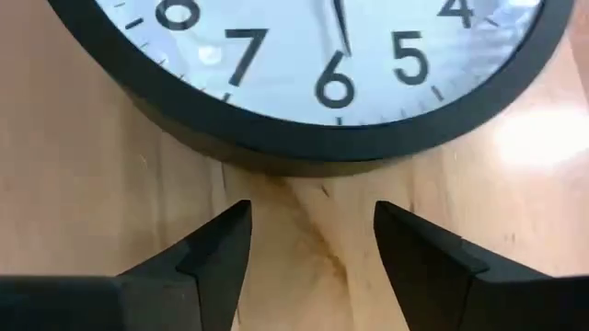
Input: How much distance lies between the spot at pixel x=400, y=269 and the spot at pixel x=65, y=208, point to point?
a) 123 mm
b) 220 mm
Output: a
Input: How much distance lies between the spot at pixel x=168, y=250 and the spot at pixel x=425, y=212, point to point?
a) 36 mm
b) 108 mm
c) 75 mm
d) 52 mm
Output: b
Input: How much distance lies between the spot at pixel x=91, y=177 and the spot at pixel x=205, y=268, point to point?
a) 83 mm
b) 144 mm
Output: a
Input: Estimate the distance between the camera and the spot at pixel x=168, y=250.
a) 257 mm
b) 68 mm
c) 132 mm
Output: b
